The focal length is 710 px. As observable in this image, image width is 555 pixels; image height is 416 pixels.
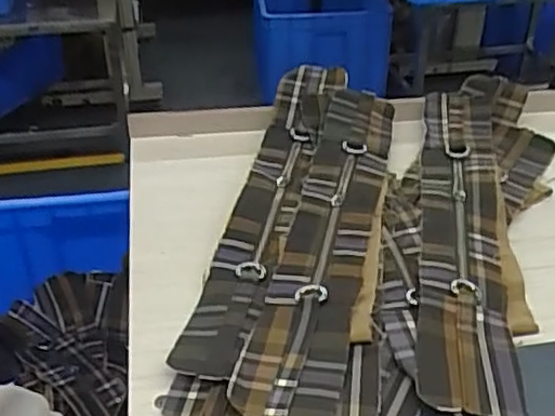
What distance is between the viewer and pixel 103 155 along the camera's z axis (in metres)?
2.310

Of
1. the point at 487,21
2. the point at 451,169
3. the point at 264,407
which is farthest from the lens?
the point at 487,21

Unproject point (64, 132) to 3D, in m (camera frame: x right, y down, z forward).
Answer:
(-0.693, -0.244, 2.350)

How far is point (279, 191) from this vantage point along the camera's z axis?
63.5 cm

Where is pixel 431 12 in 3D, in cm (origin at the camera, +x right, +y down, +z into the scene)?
(51.9, -65.9, 242.8)

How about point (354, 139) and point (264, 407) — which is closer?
point (264, 407)

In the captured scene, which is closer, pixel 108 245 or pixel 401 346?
pixel 401 346

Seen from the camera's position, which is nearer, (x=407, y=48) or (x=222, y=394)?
(x=222, y=394)

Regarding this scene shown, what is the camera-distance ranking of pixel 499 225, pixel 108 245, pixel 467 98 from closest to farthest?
pixel 499 225 < pixel 467 98 < pixel 108 245

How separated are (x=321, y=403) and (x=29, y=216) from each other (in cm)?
61.3

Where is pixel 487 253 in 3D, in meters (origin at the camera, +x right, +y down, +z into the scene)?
(0.171, 0.037, 0.570)

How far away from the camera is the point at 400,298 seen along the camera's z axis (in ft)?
1.694

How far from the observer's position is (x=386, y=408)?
1.431ft

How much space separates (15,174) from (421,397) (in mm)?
2120

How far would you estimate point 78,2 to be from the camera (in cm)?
222.7

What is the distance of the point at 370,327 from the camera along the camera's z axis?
19.26 inches

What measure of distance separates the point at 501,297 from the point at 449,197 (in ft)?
0.414

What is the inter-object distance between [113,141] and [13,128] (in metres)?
0.300

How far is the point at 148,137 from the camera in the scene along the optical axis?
2.461ft

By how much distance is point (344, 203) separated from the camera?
0.612 metres

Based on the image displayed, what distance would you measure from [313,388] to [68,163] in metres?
2.046

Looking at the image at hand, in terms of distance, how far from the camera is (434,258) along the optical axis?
0.551m
